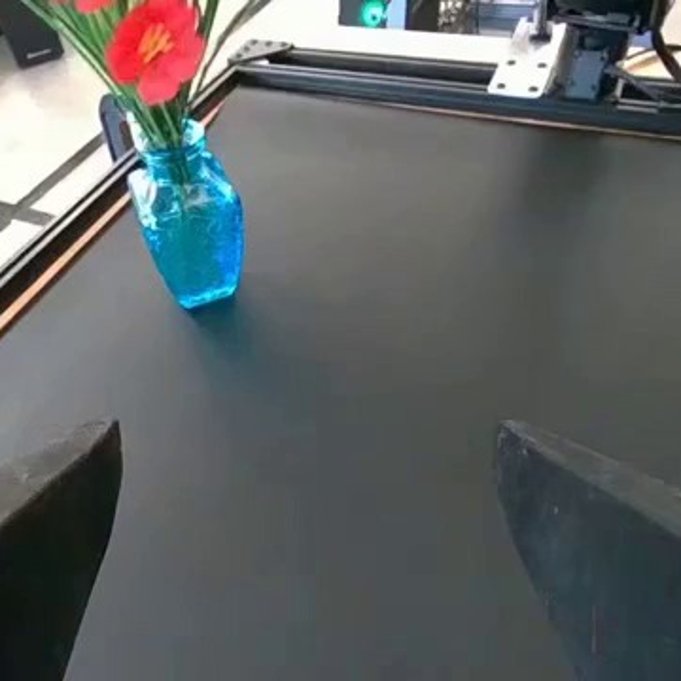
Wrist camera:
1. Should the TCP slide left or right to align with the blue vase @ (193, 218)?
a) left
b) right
a
